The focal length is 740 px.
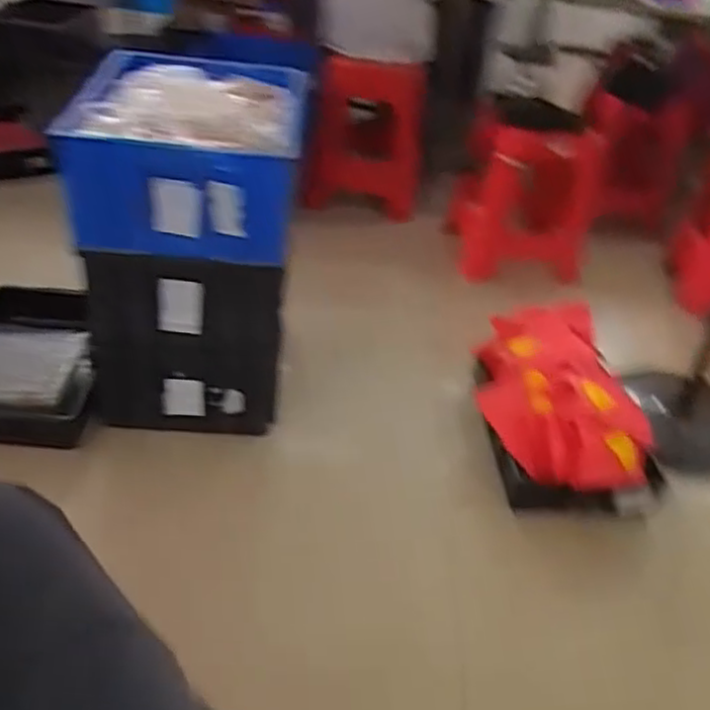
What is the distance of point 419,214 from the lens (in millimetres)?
2419

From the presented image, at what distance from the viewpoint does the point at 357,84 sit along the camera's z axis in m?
2.53

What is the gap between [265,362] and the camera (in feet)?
5.11

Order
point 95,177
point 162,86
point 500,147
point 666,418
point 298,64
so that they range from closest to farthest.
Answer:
point 95,177
point 162,86
point 298,64
point 666,418
point 500,147

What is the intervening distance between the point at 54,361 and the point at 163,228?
1.759 feet

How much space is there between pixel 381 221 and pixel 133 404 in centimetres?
119.9

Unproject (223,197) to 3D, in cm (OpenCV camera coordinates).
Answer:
(-24.0, -28.8, 134.5)

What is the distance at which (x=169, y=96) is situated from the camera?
1463mm

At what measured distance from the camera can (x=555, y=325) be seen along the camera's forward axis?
1.80 m

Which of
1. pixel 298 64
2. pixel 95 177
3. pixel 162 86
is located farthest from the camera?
pixel 298 64

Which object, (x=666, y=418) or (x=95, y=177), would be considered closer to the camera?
(x=95, y=177)

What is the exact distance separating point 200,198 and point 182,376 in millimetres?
423

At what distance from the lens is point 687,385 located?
6.710 ft

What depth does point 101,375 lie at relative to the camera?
1.66 metres

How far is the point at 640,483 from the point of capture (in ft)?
5.36

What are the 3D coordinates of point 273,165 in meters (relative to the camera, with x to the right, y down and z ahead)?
(-0.143, -0.333, 1.293)

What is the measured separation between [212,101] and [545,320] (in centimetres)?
93.4

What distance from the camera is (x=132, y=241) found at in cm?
143.1

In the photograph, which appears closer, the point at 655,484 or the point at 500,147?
the point at 655,484

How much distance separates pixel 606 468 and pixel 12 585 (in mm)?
1455

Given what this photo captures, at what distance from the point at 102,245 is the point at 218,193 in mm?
274

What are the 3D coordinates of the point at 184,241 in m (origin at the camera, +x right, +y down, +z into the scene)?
(-0.329, -0.218, 1.419)

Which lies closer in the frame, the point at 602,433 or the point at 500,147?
the point at 602,433
